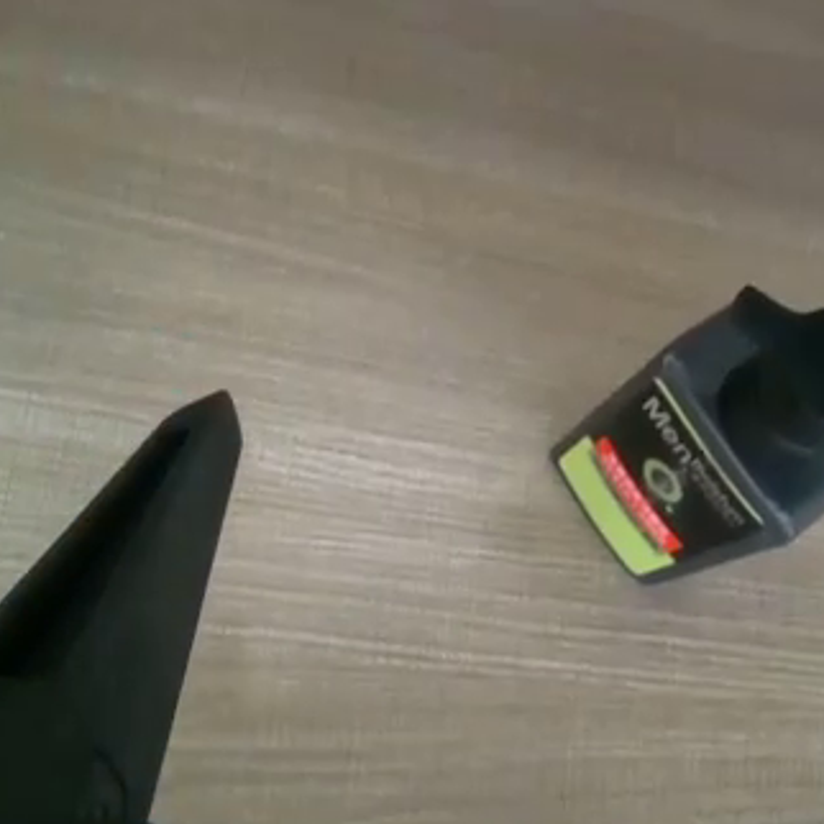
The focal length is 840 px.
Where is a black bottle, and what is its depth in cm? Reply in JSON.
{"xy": [707, 461], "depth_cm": 23.4}
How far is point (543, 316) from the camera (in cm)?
33.8
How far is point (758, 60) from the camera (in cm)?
41.6
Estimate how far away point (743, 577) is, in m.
0.33
